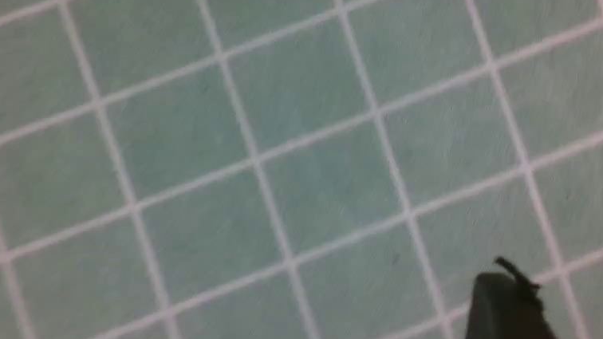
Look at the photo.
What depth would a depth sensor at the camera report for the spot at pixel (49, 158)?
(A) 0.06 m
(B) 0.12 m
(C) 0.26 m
(C)
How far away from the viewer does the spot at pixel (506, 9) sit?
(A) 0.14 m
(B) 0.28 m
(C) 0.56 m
(B)
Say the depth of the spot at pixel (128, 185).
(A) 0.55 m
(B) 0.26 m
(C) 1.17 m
(B)
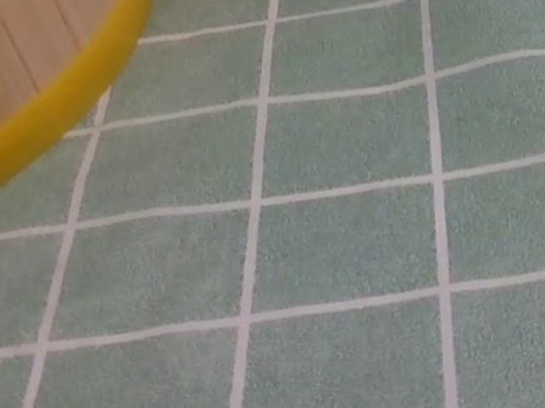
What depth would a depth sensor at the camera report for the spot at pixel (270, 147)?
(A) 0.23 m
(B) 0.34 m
(B)
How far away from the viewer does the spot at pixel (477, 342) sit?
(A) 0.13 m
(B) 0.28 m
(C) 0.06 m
(B)
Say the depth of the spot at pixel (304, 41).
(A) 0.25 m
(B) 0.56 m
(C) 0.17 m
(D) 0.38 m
(D)
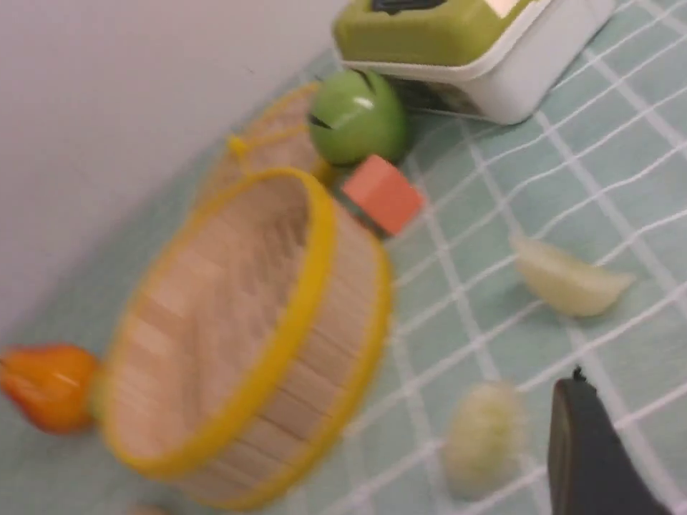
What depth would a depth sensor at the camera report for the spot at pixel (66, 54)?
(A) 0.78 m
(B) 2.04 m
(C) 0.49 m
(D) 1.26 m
(A)
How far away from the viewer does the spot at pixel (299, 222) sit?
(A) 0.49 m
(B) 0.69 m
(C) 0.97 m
(A)
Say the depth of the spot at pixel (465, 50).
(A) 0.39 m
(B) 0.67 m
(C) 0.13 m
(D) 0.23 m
(A)
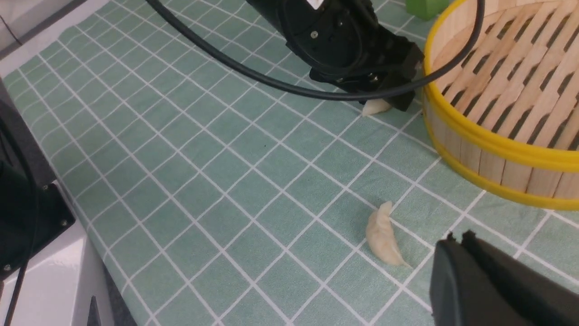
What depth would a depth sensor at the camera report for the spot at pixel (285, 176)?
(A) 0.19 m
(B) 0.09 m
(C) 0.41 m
(C)
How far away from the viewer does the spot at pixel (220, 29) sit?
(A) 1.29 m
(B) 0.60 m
(B)
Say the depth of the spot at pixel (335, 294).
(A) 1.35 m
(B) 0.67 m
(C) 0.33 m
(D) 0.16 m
(C)
